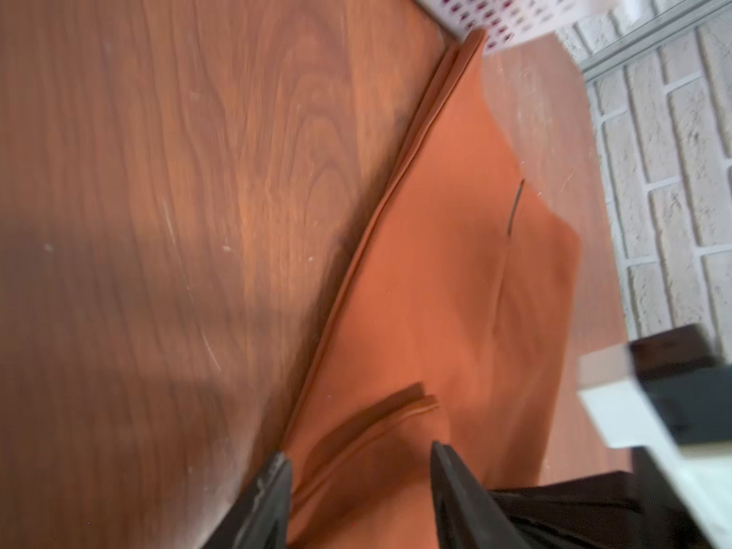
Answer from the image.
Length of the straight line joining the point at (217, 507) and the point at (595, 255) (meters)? 0.534 m
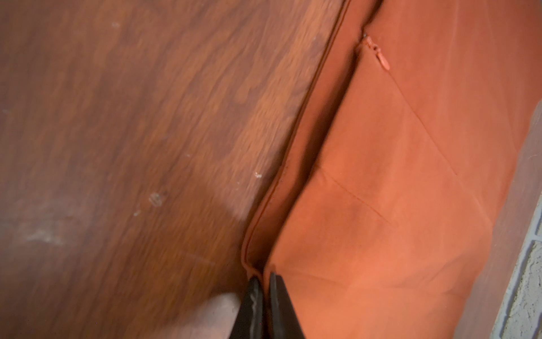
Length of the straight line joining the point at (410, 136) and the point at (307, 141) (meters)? 0.089 m
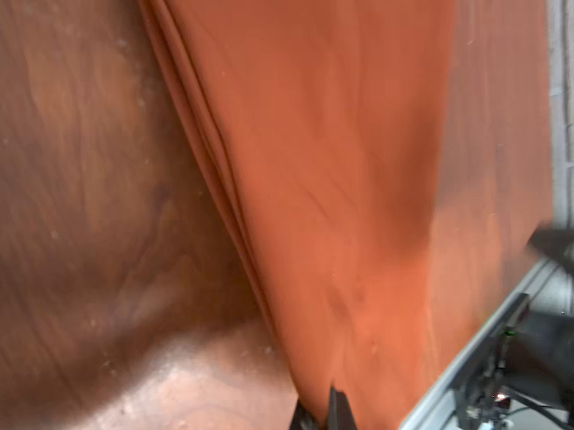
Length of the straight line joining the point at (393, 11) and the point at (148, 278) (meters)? 0.208 m
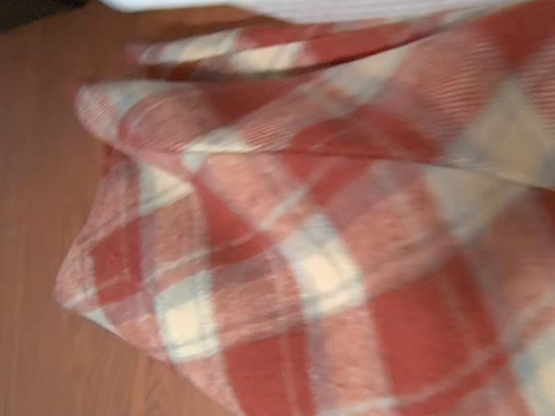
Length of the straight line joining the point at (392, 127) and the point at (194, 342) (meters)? 0.142 m
